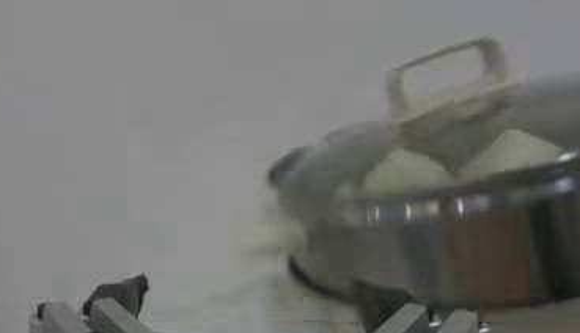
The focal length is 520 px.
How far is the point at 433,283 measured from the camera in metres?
0.304

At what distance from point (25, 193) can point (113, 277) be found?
16.4 centimetres

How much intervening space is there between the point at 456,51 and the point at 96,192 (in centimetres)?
53.4

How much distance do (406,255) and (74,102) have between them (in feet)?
1.664

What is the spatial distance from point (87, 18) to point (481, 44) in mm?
540

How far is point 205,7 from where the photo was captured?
66.7 cm

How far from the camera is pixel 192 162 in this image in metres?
0.694

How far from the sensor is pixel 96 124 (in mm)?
659

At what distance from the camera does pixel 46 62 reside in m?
0.634

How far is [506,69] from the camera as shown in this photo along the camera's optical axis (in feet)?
2.519

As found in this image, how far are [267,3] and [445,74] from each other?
10.59 inches

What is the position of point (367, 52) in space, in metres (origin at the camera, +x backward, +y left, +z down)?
(-0.723, -0.103, -0.156)

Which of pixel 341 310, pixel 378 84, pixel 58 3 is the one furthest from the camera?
pixel 378 84

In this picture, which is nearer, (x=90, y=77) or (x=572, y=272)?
(x=572, y=272)

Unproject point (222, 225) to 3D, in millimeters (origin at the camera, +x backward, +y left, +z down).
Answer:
(-716, 95, 82)

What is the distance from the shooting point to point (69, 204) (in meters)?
0.667

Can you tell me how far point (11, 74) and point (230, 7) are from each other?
29.7 centimetres

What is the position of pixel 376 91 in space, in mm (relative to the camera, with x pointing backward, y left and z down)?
(-734, -117, -103)

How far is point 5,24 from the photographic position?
0.617 m

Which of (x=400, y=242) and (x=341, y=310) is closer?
(x=400, y=242)

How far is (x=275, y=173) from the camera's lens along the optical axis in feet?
1.444

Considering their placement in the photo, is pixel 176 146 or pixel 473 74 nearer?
pixel 176 146

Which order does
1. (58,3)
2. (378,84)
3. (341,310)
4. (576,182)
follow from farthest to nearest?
(378,84), (58,3), (341,310), (576,182)
